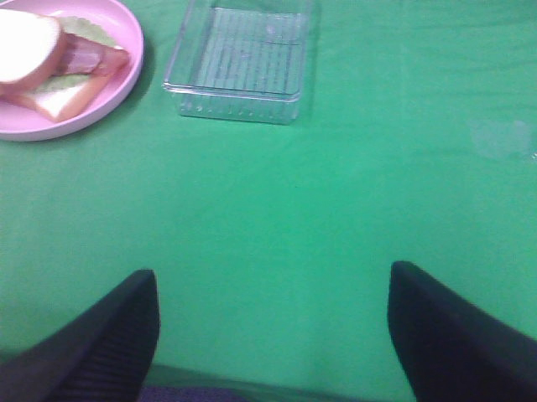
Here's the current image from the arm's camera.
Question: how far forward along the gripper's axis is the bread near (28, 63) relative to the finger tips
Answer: 321 mm.

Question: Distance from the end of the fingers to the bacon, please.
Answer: 404 mm.

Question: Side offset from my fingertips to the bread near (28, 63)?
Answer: Left by 221 mm.

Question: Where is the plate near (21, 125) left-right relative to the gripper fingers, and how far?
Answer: Left by 241 mm.

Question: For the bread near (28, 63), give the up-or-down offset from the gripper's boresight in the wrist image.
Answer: Up by 38 mm.

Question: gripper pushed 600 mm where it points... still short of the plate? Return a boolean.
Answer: False

